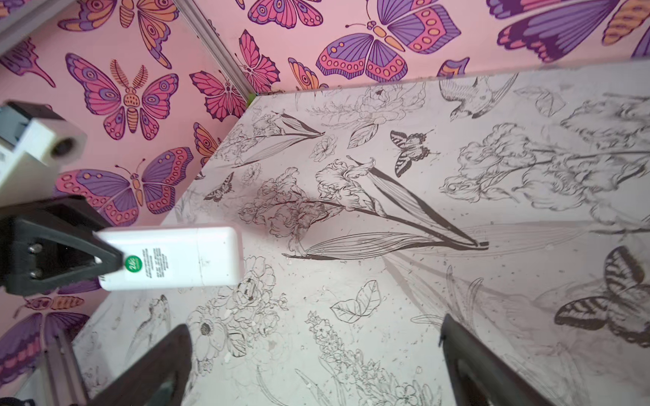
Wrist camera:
front-most of pixel <256, 198>, pixel <167, 82> - Pixel <256, 198>
which farther pixel <55, 307> vs pixel <512, 391> - Pixel <55, 307>
pixel <280, 92> observed depth - 73.9 cm
depth to pixel <167, 64> - 61.9 cm
